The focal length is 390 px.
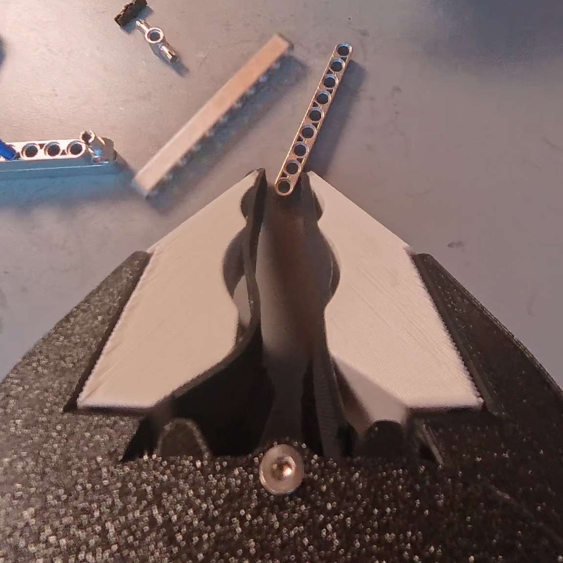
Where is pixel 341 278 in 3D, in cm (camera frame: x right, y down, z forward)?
(1.4, -0.2, 9.0)

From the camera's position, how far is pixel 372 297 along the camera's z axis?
8.5 cm

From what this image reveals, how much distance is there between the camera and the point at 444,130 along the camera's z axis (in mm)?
152

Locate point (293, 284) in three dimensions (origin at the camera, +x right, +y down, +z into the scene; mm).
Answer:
(5, -1, 147)

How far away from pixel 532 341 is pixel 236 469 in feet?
0.425

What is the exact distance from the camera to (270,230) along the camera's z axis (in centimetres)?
14.9

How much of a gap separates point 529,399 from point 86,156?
0.484 feet

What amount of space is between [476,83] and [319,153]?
0.244 feet

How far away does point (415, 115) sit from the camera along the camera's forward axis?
15.2 centimetres

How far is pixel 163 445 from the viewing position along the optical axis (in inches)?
2.52

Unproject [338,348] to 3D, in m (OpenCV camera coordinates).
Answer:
(0.011, 0.011, 0.076)

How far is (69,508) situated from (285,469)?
0.027 m

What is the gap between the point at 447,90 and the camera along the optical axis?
153 millimetres

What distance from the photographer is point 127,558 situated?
0.050 metres

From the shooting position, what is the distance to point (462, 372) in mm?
72

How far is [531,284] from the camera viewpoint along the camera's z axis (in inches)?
5.73
